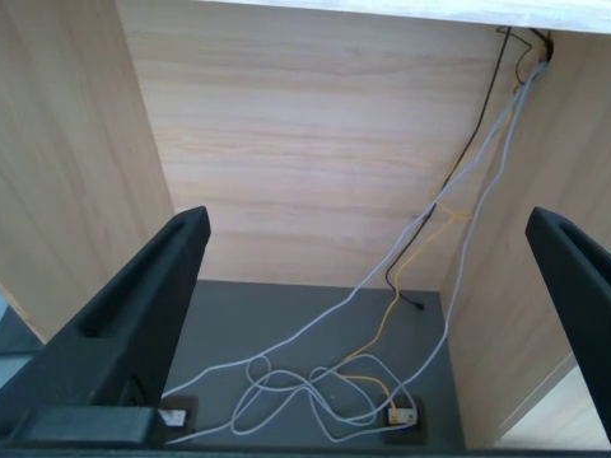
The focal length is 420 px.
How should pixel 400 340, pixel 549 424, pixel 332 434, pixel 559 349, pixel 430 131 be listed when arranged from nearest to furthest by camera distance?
1. pixel 559 349
2. pixel 549 424
3. pixel 430 131
4. pixel 332 434
5. pixel 400 340

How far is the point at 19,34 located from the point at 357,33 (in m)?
0.499

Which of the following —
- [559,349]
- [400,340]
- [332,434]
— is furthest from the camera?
[400,340]

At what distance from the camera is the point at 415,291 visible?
4.136 ft

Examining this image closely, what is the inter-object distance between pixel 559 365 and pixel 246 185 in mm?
738

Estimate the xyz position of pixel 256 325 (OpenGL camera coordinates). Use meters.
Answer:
(-0.132, -0.272, -1.201)

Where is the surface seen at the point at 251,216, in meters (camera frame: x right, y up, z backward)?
(-0.134, 0.023, -1.115)

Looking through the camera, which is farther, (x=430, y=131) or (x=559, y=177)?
(x=430, y=131)

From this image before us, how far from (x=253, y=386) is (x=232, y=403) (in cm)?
6.4

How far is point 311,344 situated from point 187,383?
12.74 inches

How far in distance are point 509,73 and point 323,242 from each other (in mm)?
597

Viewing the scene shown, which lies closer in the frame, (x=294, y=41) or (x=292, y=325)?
(x=294, y=41)

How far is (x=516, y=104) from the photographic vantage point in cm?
82.0

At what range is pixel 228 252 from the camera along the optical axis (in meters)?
1.221

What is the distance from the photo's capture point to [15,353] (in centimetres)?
112.1

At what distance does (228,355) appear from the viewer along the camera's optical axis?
114.7 centimetres

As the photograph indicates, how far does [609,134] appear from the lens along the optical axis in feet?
1.874

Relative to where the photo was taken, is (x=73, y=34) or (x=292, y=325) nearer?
(x=73, y=34)

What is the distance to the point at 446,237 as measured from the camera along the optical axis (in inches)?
43.71

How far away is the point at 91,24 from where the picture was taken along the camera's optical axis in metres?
0.717

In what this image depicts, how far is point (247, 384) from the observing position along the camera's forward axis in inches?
43.24

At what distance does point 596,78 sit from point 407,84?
326 millimetres

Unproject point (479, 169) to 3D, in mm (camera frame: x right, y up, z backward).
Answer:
(391, 128, -952)
